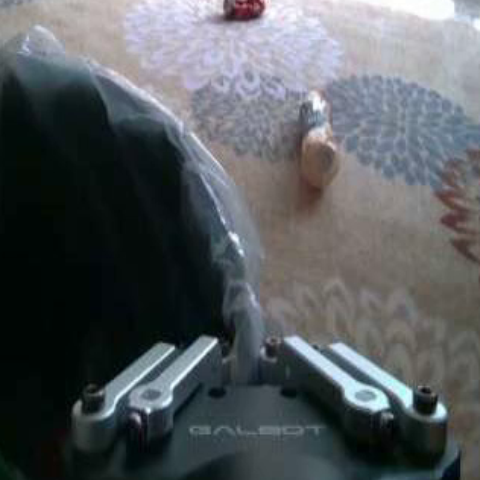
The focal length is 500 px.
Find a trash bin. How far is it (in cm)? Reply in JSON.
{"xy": [47, 225], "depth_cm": 21.2}
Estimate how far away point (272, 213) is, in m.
0.795
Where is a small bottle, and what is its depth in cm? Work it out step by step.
Position in the image: (321, 149)
Edges: (318, 91), (321, 188)
Span in the image = sqrt((321 - 318)**2 + (188 - 91)**2) = 97 px
True span ~ 18.0 cm
Distance from the camera = focal length * true span / span in the image = 500 * 18.0 / 97 = 92.8 cm
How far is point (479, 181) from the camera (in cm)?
91.9
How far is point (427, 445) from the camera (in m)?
0.117
